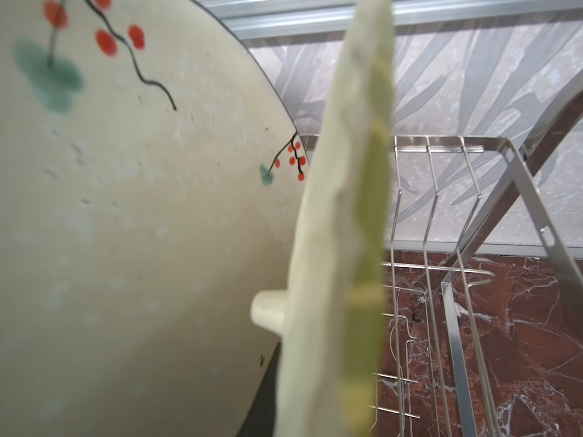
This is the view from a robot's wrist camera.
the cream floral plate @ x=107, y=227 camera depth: 7 cm
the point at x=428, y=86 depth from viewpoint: 29 cm
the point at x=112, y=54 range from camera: 8 cm
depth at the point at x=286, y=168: 16 cm
